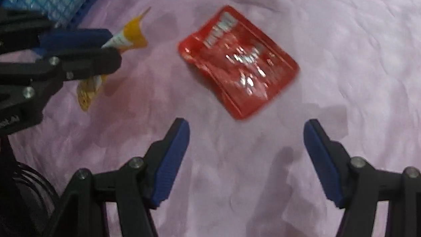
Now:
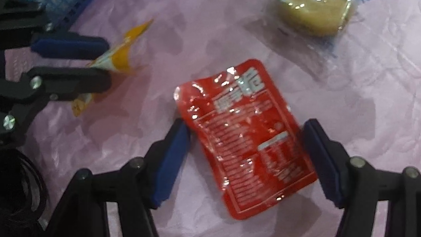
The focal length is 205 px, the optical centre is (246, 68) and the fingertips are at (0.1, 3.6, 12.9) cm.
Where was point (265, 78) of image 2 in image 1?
[237, 15]
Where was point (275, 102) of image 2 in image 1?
[247, 27]
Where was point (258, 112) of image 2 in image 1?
[236, 38]
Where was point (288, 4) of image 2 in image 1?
out of view
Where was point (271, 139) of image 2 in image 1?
[250, 51]
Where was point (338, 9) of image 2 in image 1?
out of view
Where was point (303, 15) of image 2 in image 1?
out of view
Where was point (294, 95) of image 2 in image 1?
[260, 22]
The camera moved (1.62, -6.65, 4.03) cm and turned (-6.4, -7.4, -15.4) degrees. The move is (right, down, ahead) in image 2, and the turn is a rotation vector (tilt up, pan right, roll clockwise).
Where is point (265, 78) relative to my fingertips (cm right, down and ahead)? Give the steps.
Same point in image 1: (237, 15)
Lens distortion: small
Corrected for the turn = (237, 15) rotated by (6.4, 7.4, 15.4) degrees = (282, -7)
Parallax in y = -7 − 78 = -85 px
Pixels from centre = -7 − 68 = -75 px
Depth = (focal length × move down − pixels from centre × move ahead) / parallax = (205 × (-6.65) − (-75) × 4.03) / (-85) = (-1363.25 − (-302.25)) / (-85) = -1061 / (-85) = 12.5 cm
Right of the camera = (x − centre x) × depth / focal length = (265 − 246) × 12.5 / 205 = 1.2 cm
Down from the camera = (y − centre y) × depth / focal length = (78 − 68) × 12.5 / 205 = 0.6 cm
From the fingertips = (right, down, depth) − fingertips = (1.2, 0.6, 12.5) − (0.1, 3.6, 12.9) = (1.1, -3.0, -0.4) cm
Would the fingertips close on that exact spot? no
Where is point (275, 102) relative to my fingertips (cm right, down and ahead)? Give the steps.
Same point in image 1: (247, 27)
Lens distortion: small
Corrected for the turn = (247, 27) rotated by (6.4, 7.4, 15.4) degrees = (288, 8)
Parallax in y = 8 − 102 = -94 px
Pixels from centre = 8 − 68 = -60 px
Depth = (focal length × move down − pixels from centre × move ahead) / parallax = (205 × (-6.65) − (-60) × 4.03) / (-94) = (-1363.25 − (-241.8)) / (-94) = -1121.45 / (-94) = 11.9 cm
Right of the camera = (x − centre x) × depth / focal length = (275 − 246) × 11.9 / 205 = 1.7 cm
Down from the camera = (y − centre y) × depth / focal length = (102 − 68) × 11.9 / 205 = 2.0 cm
From the fingertips = (right, down, depth) − fingertips = (1.7, 2.0, 11.9) − (0.1, 3.6, 12.9) = (1.6, -1.6, -1.0) cm
Would the fingertips close on that exact spot? no
